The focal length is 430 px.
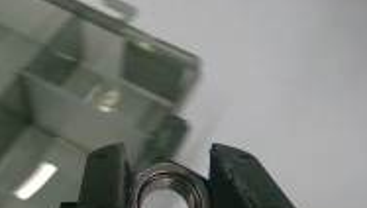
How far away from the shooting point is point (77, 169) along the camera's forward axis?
201 millimetres

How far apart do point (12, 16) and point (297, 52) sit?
0.171 meters

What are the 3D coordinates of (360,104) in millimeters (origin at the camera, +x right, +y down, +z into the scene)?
(101, 2, 262)

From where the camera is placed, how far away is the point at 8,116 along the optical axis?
18.4 centimetres

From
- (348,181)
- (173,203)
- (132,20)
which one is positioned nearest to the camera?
(173,203)

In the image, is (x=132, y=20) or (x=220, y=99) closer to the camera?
(x=220, y=99)

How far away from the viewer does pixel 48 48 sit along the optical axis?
7.50 inches

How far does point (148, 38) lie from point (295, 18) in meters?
0.128

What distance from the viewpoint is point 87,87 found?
230 millimetres

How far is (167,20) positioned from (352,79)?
0.117 metres

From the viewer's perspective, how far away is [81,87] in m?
0.229

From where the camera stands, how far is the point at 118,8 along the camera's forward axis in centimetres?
22.2

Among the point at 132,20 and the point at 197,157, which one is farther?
the point at 132,20

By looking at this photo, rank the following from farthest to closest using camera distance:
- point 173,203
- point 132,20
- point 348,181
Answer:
point 132,20, point 348,181, point 173,203

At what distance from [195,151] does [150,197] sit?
0.036m

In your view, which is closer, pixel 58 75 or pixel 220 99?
pixel 58 75

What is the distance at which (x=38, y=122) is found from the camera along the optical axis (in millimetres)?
206

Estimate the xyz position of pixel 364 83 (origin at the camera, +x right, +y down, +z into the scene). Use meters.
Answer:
(0.107, -0.011, 0.273)

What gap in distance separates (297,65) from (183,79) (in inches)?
3.77

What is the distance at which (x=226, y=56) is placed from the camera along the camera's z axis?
266mm

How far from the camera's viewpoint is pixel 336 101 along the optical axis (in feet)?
0.856

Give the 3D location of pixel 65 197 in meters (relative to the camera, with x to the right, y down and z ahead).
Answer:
(-0.055, 0.044, 0.192)

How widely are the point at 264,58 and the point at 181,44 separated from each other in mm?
51
